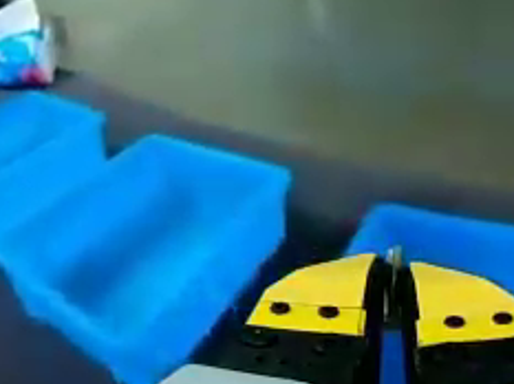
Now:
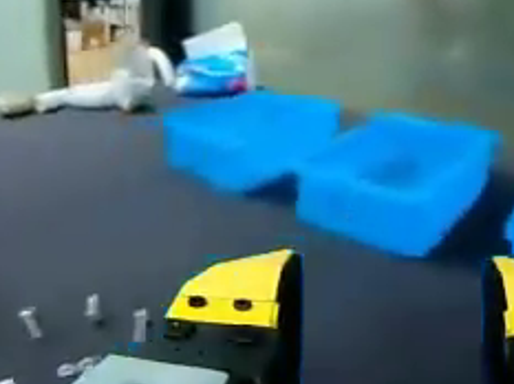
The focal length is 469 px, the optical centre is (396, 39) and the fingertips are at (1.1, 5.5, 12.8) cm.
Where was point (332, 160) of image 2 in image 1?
[74, 214]
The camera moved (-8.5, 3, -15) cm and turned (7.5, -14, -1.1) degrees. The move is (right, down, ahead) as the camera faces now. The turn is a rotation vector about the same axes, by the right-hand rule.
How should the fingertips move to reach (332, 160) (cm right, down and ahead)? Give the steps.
In image 1: (74, 214)
Lens distortion: too large to triangulate
Depth by eye ≈ 37.9 cm
Right of the camera ≈ -5.4 cm
Down from the camera ≈ 10.0 cm
Offset = (right, down, depth) - fingertips = (-5.4, 10.0, 37.9) - (1.1, 5.5, 12.8) = (-6.5, 4.5, 25.1) cm
Would closing now pinch that exact spot? no
